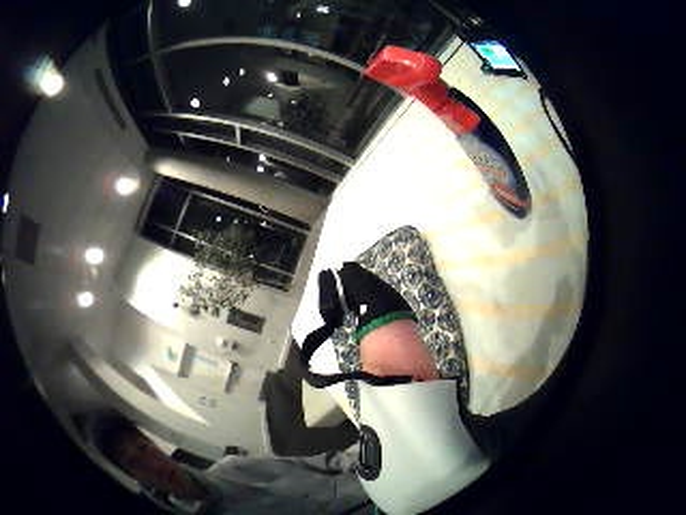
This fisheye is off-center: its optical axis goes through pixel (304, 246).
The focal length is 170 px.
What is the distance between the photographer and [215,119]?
170.1 cm

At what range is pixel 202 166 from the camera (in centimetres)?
217.3

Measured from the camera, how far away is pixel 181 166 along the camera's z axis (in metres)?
2.114

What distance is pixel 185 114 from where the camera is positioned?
1604 millimetres
